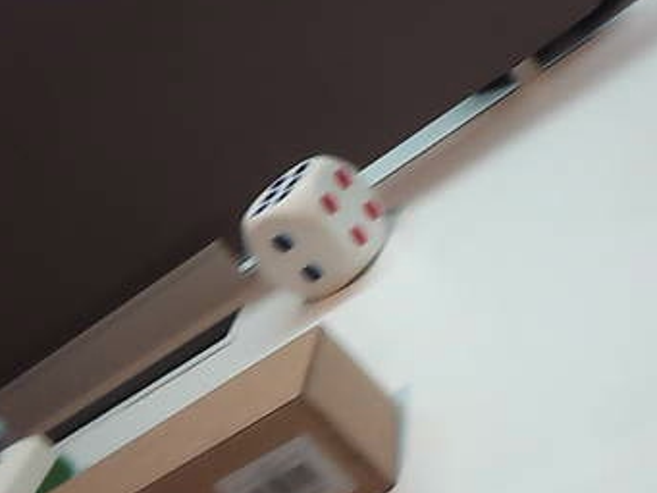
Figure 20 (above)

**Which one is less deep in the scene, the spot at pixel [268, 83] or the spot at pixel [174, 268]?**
The spot at pixel [268, 83]

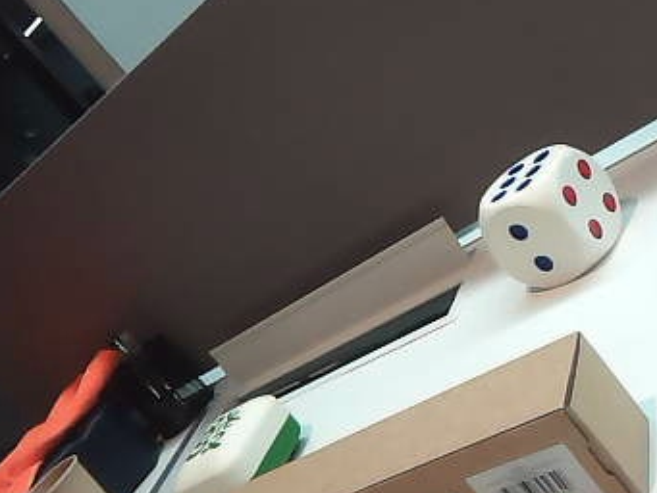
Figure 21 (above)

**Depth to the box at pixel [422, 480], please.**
0.446 meters

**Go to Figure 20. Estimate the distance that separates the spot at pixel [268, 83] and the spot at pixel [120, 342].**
0.312 meters

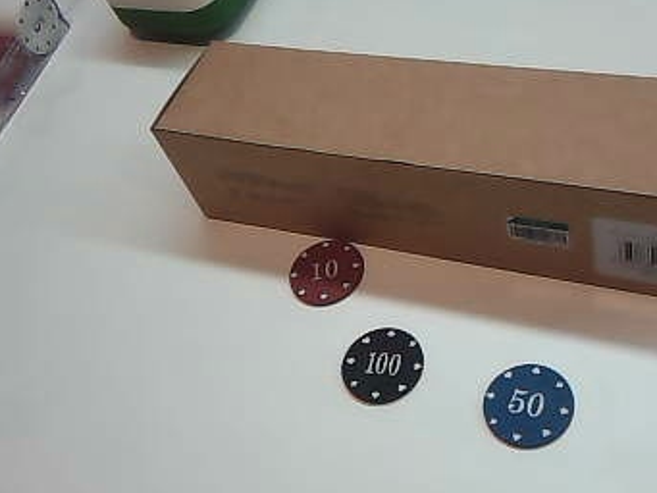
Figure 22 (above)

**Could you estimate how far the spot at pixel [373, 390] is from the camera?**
0.391 meters

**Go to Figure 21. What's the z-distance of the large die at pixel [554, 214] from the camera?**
0.628 meters

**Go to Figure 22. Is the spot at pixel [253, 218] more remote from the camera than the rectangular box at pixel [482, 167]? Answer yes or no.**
Yes

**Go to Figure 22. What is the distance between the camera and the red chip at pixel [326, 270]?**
0.439 meters

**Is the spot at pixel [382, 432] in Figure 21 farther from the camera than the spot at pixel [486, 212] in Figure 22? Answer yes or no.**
Yes

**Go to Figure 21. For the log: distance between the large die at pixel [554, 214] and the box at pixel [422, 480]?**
0.259 meters

